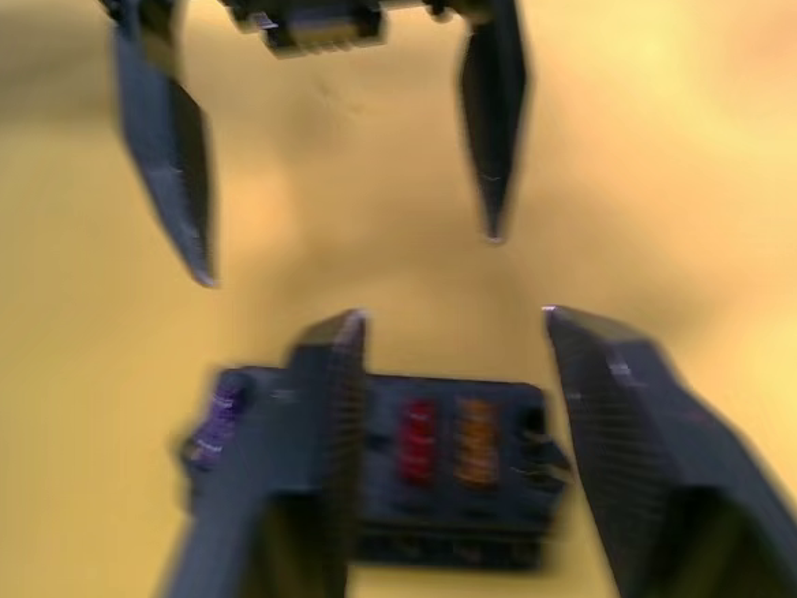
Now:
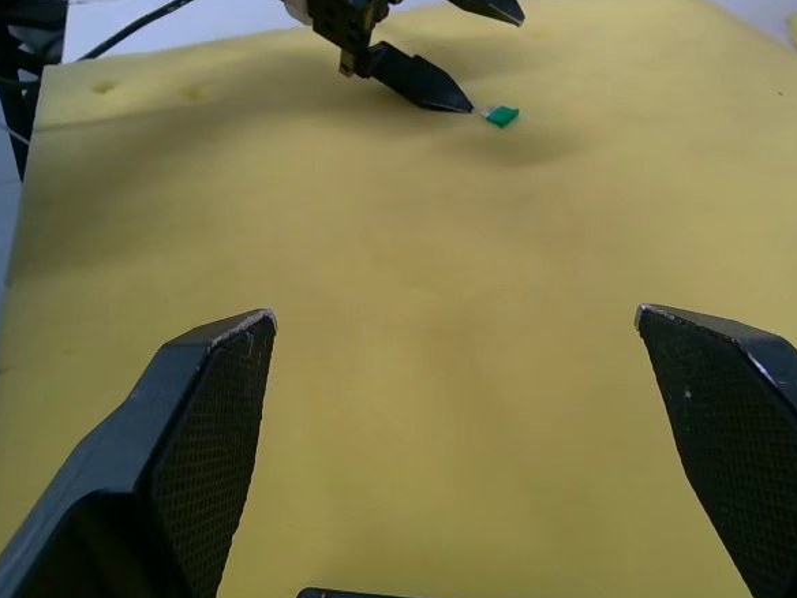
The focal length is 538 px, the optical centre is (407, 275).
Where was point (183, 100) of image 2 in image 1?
out of view
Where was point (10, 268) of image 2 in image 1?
out of view
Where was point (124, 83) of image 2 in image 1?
out of view
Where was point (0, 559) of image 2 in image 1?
on the gripper
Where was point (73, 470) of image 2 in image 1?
on the gripper
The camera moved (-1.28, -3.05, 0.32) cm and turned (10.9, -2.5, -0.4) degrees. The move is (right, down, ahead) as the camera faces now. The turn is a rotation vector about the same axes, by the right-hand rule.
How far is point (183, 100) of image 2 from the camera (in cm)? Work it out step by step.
In image 1: out of view, so can't triangulate
Depth by eye ~ 35.3 cm
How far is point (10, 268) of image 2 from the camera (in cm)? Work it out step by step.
In image 1: out of view, so can't triangulate
Depth by eye ~ 25.9 cm
